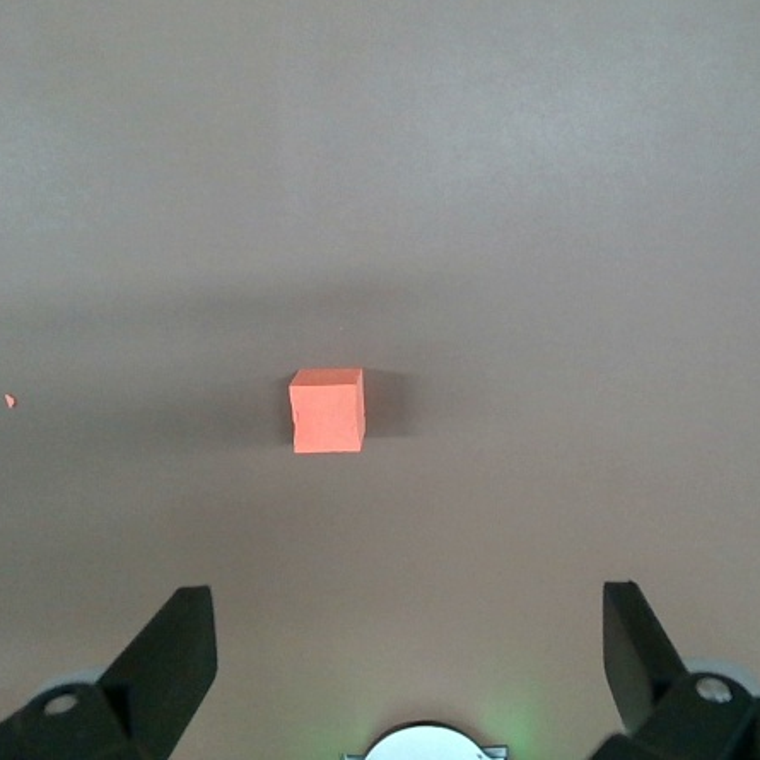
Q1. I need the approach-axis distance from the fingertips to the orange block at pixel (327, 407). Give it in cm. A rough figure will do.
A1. about 41 cm

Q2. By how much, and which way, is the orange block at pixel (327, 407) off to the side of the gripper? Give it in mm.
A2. left by 95 mm

